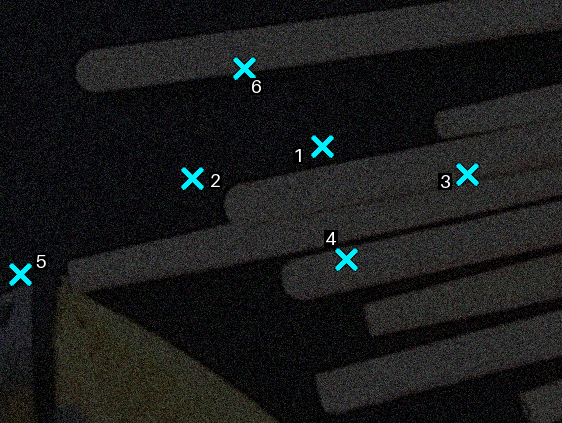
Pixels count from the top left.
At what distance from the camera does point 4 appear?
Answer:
Somewhere near 133 millimetres.
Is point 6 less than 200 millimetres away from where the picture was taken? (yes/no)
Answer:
Yes.
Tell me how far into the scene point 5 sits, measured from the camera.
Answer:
Approximately 130 millimetres.
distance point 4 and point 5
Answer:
My estimate is 43 millimetres.
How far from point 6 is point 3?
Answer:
They're about 32 millimetres apart.
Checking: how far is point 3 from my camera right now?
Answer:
About 135 millimetres.
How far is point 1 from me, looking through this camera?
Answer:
Looks like 136 millimetres.
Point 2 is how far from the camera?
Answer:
It's roughly 134 millimetres from the lens.
